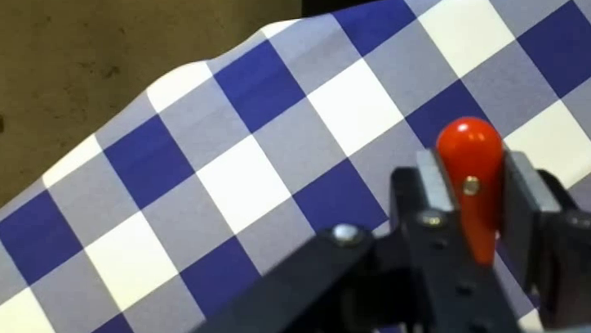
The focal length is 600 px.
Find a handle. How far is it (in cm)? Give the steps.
Pixel: (472, 158)
Endpoints: (459, 118), (498, 230)
Apparent span = √((498 − 459)² + (230 − 118)²) = 119 px
Actual span ≈ 3.3 cm
Distance = focal length × actual span / apparent span = 600 × 3.3 / 119 = 16.6 cm
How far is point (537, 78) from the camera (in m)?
0.355
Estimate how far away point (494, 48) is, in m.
0.358
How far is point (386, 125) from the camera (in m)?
0.359
